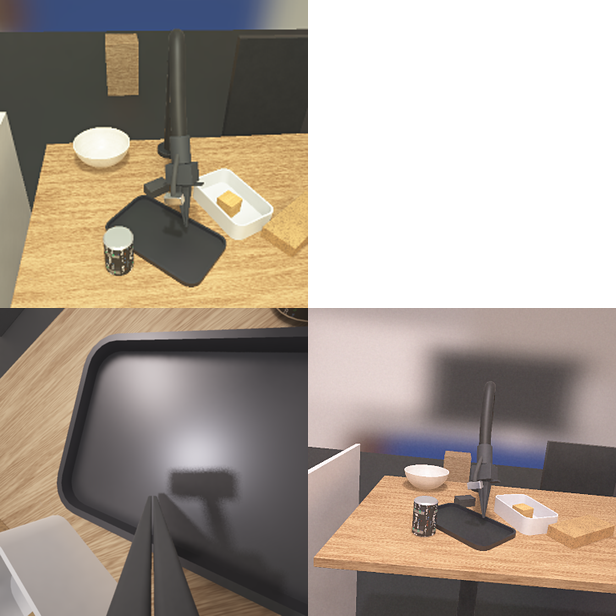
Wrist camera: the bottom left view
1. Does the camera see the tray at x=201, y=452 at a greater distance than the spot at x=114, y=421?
Nope
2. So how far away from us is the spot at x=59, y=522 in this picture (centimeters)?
15.8 centimeters
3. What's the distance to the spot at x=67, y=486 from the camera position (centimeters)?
15.6 centimeters
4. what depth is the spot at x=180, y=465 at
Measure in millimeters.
125 millimeters
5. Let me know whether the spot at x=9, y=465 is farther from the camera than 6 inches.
Yep
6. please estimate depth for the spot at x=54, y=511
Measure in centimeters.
17.2 centimeters
